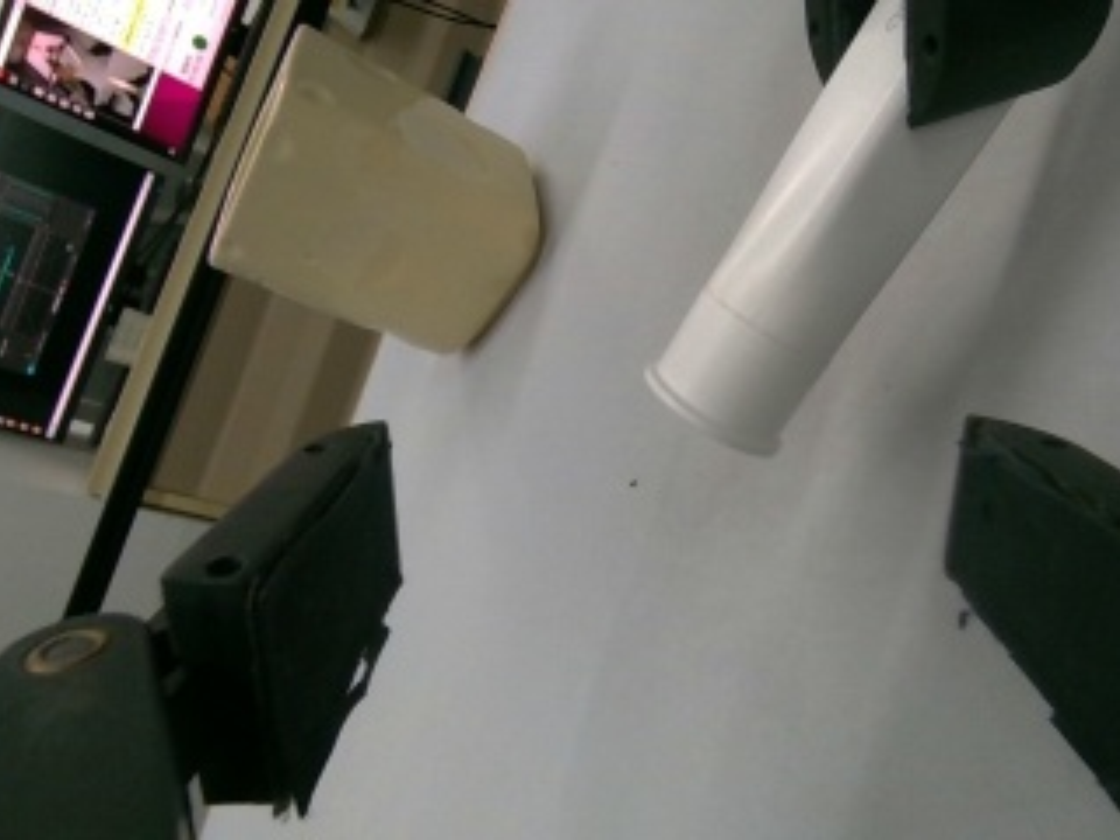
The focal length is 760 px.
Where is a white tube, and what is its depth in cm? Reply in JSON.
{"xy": [866, 176], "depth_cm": 10.9}
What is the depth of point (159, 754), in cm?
5.2
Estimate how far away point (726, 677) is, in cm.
16.0
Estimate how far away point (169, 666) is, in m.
0.07
